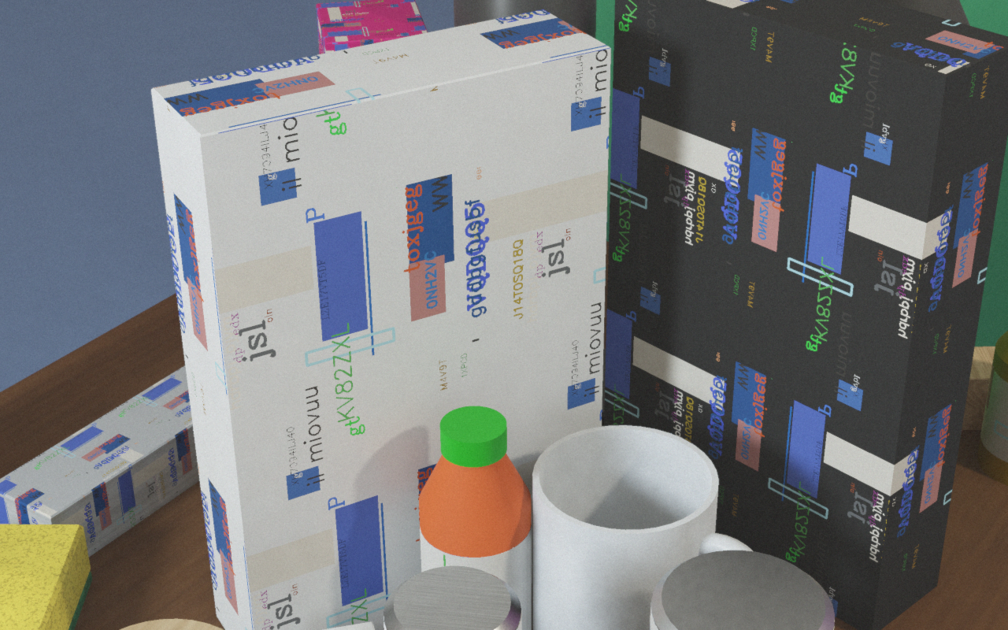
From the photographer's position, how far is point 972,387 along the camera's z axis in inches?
37.35

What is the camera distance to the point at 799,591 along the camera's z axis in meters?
0.67

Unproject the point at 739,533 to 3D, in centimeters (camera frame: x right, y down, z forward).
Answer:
(12.3, 11.4, 85.1)

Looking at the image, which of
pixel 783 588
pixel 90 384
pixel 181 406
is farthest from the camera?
pixel 90 384

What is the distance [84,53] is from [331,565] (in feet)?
10.45

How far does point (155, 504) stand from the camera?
2.951 feet

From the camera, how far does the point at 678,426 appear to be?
2.812ft

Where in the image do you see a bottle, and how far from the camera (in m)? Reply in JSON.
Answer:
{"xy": [478, 504], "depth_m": 0.728}

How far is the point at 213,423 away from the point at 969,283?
346 millimetres

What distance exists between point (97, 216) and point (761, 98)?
2446 mm

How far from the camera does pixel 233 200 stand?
65.9cm

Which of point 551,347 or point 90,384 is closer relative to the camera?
point 551,347

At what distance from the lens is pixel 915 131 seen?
68.0 cm

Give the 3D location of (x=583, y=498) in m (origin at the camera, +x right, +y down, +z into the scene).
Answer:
(0.039, 0.090, 0.797)

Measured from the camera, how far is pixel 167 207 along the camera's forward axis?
2.324 ft

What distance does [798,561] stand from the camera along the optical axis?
82.5cm

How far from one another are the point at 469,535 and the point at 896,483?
0.663 ft

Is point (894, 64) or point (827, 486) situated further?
point (827, 486)
